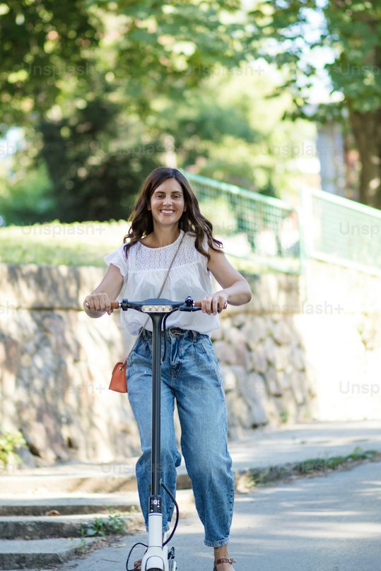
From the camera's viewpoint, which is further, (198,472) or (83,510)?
(83,510)

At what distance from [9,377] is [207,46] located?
7407 mm

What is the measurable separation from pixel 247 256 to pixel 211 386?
27.8 feet

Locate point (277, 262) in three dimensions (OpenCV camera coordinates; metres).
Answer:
(1.04, -0.28, 13.35)

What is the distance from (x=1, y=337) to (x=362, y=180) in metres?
8.85

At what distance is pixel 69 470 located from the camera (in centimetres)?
869

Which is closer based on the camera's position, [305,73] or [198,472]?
[198,472]

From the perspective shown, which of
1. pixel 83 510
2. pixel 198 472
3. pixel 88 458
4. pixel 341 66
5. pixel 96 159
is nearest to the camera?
pixel 198 472

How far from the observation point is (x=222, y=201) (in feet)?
43.3

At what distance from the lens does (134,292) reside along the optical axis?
16.3 feet

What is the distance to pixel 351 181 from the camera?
2383 cm

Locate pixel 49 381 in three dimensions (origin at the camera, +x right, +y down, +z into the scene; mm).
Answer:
(-1222, 827, 9599)

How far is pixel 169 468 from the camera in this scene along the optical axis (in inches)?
191

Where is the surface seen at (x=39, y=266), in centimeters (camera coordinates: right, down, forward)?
(-134, -17, 984)

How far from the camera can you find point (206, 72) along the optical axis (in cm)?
1717

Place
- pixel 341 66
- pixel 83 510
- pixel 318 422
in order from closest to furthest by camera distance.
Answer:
pixel 83 510 < pixel 318 422 < pixel 341 66

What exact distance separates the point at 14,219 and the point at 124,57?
984 centimetres

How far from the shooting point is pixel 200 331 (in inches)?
192

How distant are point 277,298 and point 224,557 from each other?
8.08 metres

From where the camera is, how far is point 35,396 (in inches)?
370

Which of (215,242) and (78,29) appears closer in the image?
(215,242)

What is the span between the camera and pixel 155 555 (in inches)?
176

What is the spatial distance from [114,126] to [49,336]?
16.8 metres
